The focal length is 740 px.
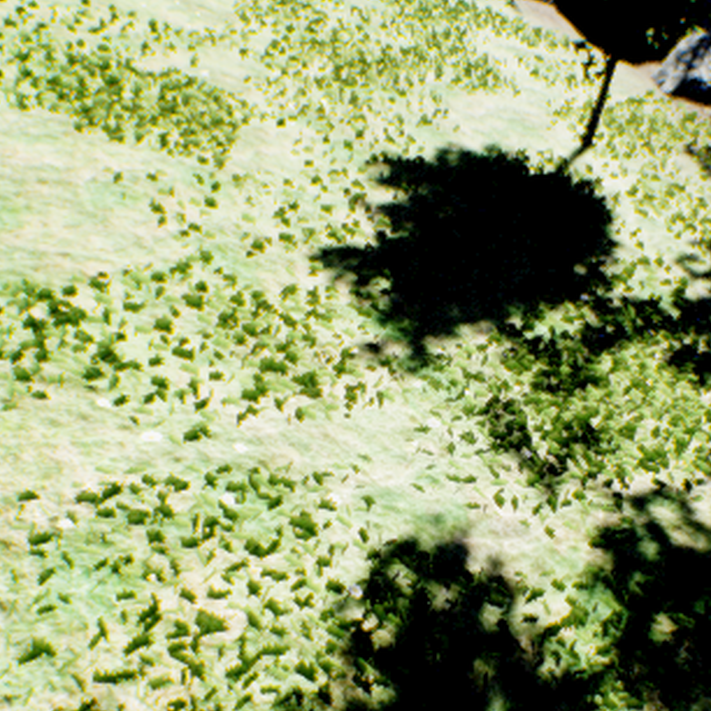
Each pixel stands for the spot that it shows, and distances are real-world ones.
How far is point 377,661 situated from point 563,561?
4.55 ft

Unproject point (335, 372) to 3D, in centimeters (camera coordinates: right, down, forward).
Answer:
(-11, 15, 530)

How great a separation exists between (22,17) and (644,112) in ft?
28.0

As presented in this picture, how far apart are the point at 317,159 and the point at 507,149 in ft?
8.51

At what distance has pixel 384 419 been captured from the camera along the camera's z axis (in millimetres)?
5012

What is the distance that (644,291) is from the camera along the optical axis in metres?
7.10

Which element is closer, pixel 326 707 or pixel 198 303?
pixel 326 707

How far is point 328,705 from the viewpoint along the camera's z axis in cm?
319

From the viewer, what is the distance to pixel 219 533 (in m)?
3.85

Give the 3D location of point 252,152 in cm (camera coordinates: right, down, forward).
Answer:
(-98, -200, 819)

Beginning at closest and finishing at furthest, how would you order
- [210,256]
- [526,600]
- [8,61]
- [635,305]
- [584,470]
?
[526,600] < [584,470] < [210,256] < [635,305] < [8,61]

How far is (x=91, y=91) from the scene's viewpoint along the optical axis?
27.6 ft

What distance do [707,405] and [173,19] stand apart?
8912mm

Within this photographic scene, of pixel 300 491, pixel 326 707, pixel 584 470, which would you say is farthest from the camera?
pixel 584 470

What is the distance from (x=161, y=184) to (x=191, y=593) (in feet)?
14.6

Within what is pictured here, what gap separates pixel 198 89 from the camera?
9.22 m

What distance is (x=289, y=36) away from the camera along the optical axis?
1159 cm

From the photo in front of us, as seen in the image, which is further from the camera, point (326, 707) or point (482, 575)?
point (482, 575)

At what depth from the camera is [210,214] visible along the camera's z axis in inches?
263

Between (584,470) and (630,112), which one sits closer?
(584,470)

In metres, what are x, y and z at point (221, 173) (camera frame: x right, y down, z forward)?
(-1.18, -1.65, 7.55)

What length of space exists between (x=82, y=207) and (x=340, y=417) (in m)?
2.97

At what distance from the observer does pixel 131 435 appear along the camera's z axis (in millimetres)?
4267
